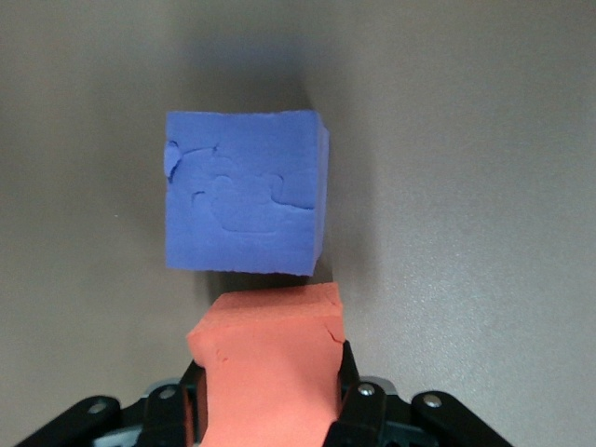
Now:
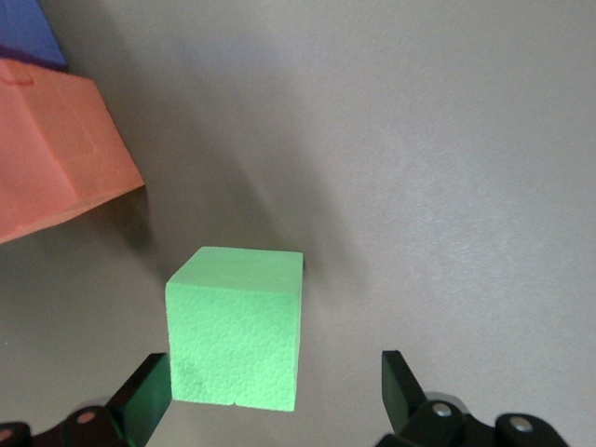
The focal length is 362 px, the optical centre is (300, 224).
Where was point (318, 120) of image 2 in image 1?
[537, 410]
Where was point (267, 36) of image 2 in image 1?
[527, 317]
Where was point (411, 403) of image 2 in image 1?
on the gripper
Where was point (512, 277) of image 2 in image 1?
out of view
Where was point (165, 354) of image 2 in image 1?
on the gripper
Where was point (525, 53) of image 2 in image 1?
out of view
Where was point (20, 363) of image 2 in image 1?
out of view
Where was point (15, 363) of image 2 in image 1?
out of view
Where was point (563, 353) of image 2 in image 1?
out of view
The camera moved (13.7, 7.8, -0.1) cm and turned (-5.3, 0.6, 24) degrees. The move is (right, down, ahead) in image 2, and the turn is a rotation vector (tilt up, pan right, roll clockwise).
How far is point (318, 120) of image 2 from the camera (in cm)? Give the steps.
Match in image 1: (537, 410)
Lens distortion: small
Without the rotation = (537, 410) rotated by (5.3, -0.6, -24) degrees = (571, 264)
Parallax in x = 571 - 318 = 253 px
Pixels from centre = 571 - 300 = 271 px
Depth = (focal length * move right - pixels from centre * move ahead) / parallax = (362 * 13.7 - 271 * (-0.1)) / 253 = (4959.4 - (-27.1)) / 253 = 4986.5 / 253 = 19.7 cm
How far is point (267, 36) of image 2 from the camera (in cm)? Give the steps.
Match in image 1: (527, 317)
Lens distortion: small
Without the rotation = (527, 317) rotated by (5.3, -0.6, -24) degrees = (531, 185)
Parallax in x = 531 - 267 = 264 px
Pixels from centre = 531 - 300 = 231 px
Depth = (focal length * move right - pixels from centre * move ahead) / parallax = (362 * 13.7 - 231 * (-0.1)) / 264 = (4959.4 - (-23.1)) / 264 = 4982.5 / 264 = 18.9 cm
